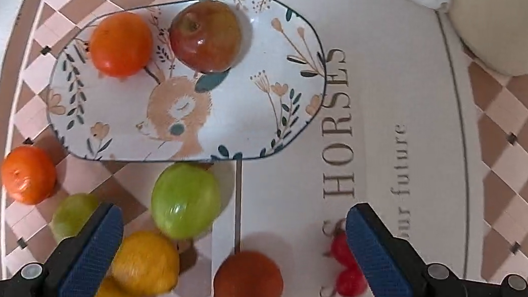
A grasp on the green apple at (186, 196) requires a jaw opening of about 0.05 metres.
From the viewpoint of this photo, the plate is 0.29 metres away.
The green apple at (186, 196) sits 0.23 metres from the camera.
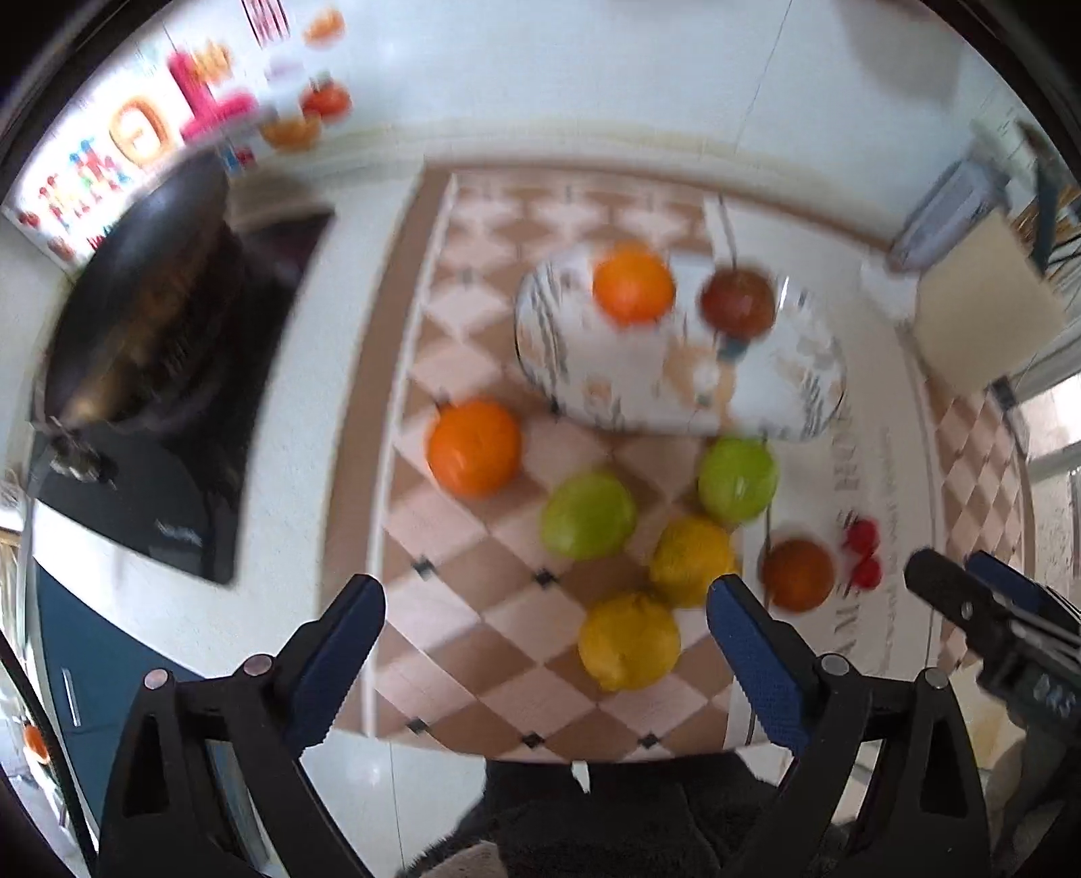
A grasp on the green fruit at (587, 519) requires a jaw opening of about 0.06 metres.
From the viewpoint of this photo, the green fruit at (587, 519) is 0.23 metres away.
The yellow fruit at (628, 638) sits 0.21 metres from the camera.
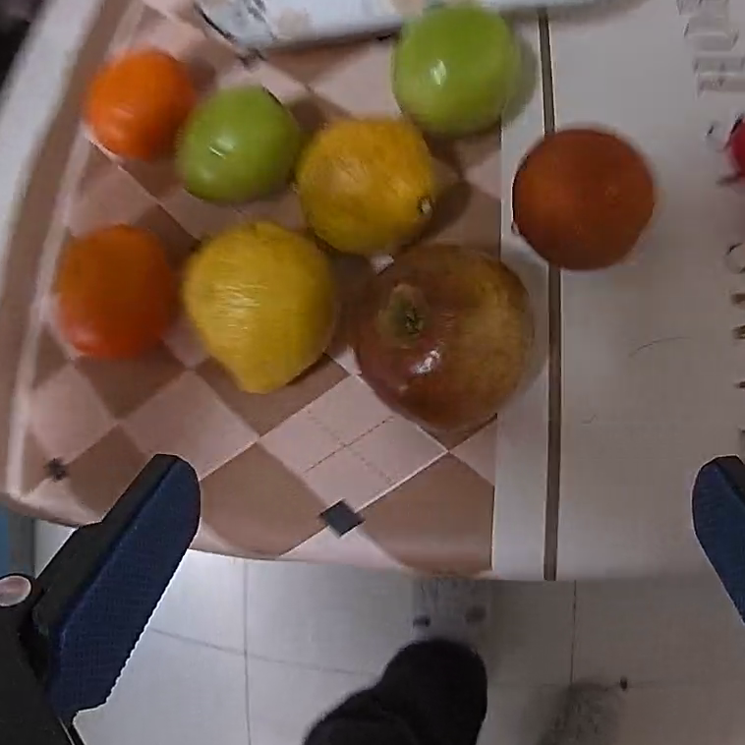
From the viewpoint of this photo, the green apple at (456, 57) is 0.23 metres away.
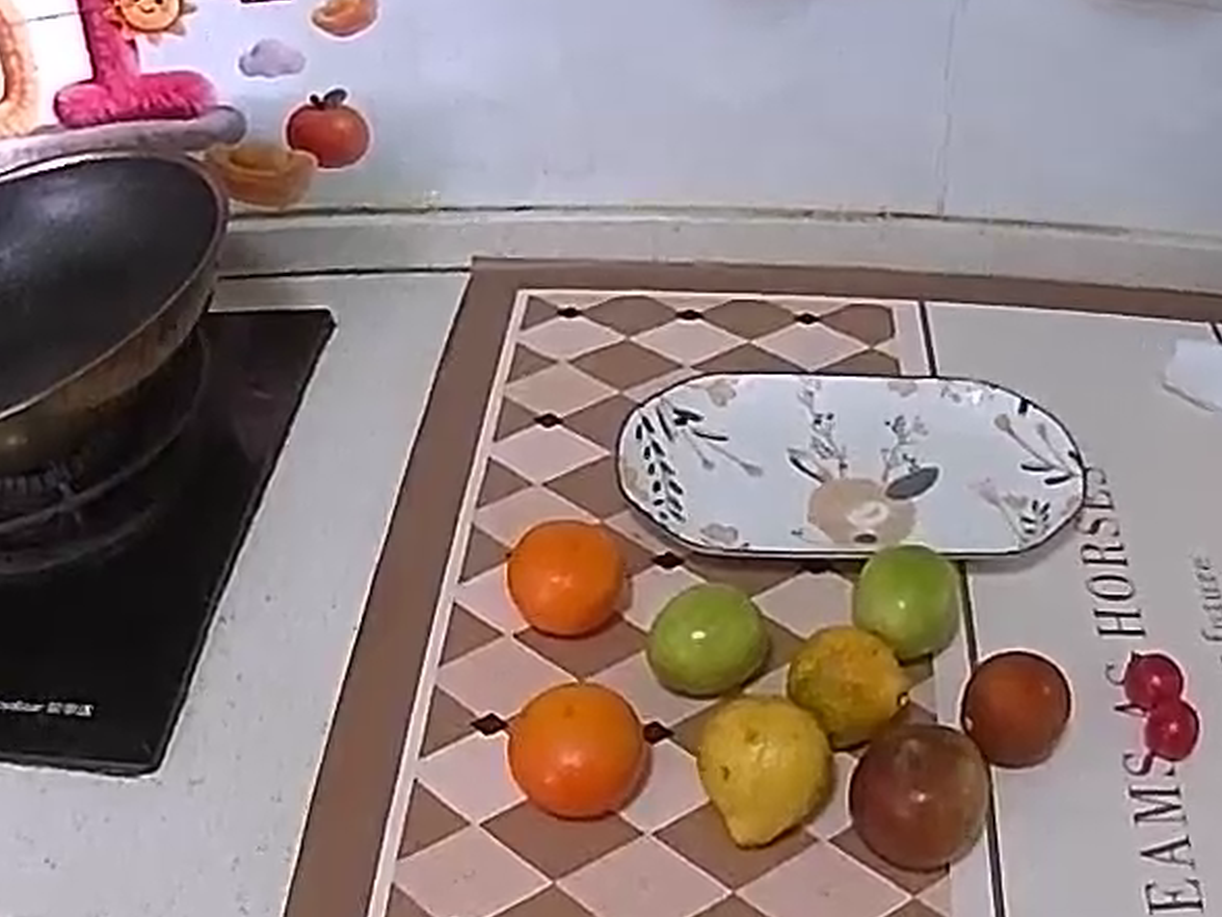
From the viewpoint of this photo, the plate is 0.77 metres away.
